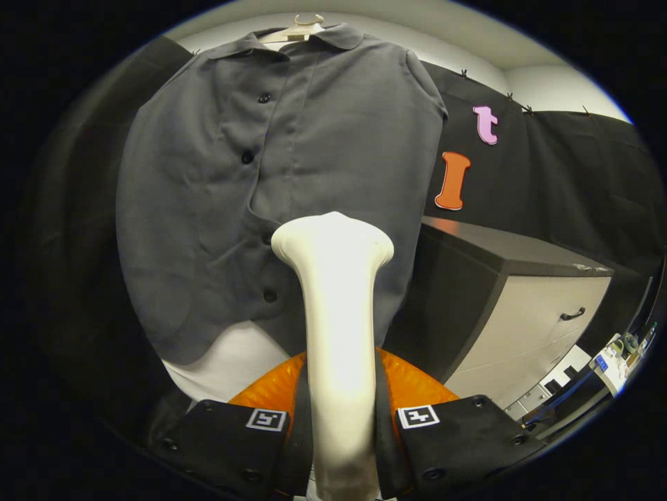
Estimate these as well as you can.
| distance between the white garment steamer located at (x=338, y=326) and the dark-topped cabinet located at (x=517, y=300) | 0.238 m |
| the dark-topped cabinet located at (x=517, y=300) z-depth | 0.201 m |
| closer: the grey shirt located at (x=283, y=188) or the white garment steamer located at (x=338, y=326) | the white garment steamer |
| the grey shirt located at (x=283, y=188) / pixel (x=362, y=263) distance | 0.167 m |
| distance from camera to pixel (x=429, y=215) | 1.079 m |
| nearer the camera, pixel (x=526, y=197) or pixel (x=362, y=263) | pixel (x=362, y=263) |
| range to pixel (x=343, y=146) | 0.252 m |
| viewer distance to pixel (x=271, y=332) | 0.298 m |
